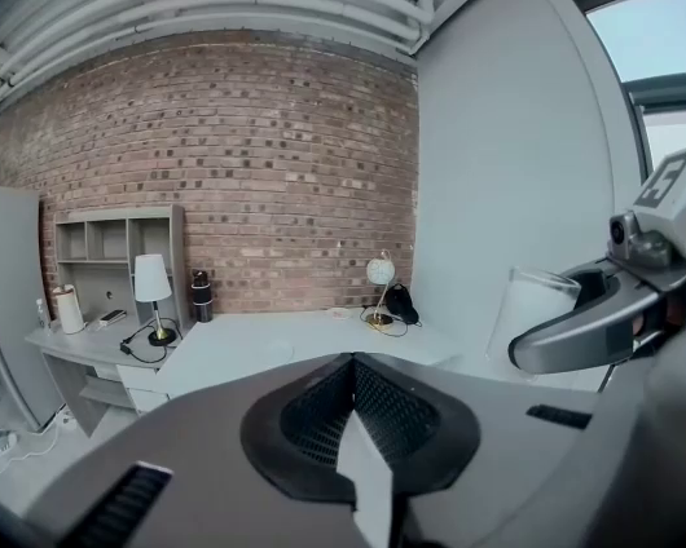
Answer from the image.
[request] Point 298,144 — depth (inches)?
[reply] 35.9
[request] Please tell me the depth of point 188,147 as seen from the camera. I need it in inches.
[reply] 29.4
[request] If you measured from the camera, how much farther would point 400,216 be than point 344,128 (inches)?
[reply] 8.8
